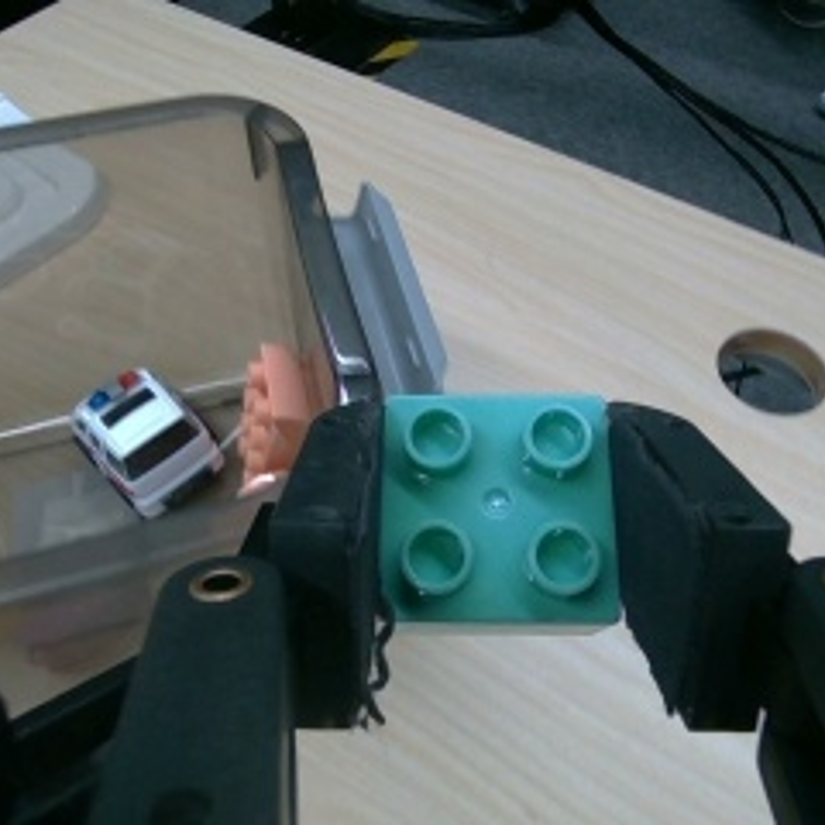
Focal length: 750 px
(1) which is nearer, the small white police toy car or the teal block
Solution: teal block
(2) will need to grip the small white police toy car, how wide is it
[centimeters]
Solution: 5.0
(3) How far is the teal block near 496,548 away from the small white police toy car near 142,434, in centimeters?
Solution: 21.2
